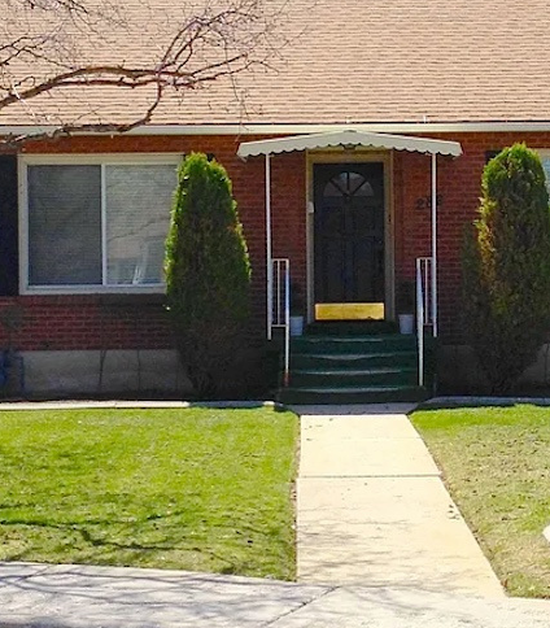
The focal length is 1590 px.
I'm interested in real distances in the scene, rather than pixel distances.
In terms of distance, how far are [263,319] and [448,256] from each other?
7.26 ft

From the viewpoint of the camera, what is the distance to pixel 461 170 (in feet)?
59.1

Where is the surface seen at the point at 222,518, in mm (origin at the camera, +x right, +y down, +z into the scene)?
(-319, 1257, 9984)

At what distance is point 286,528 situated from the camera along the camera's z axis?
977 cm

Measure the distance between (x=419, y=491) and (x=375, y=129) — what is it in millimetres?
7406

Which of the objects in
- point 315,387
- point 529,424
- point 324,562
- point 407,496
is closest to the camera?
point 324,562

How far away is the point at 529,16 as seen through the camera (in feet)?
66.7

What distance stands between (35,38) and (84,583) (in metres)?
7.00

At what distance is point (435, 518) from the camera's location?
1020cm

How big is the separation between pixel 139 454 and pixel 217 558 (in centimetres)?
378

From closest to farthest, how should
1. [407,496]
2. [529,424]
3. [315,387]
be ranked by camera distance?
[407,496], [529,424], [315,387]

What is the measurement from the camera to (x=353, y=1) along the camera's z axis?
2104cm

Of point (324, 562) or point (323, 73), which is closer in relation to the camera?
point (324, 562)

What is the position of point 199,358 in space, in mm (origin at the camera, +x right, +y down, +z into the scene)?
(-794, 465, 16906)

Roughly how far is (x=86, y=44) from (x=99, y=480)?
9.26 metres

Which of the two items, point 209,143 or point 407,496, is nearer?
point 407,496

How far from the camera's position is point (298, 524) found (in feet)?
32.9

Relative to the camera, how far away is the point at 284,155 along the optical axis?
18.0 metres

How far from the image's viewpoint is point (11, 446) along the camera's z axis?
13.2 metres

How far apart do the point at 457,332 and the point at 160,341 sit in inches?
132

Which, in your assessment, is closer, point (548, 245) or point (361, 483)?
point (361, 483)

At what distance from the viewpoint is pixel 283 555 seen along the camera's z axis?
9047 mm

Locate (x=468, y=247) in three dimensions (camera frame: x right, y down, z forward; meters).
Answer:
(2.09, -0.72, 17.06)
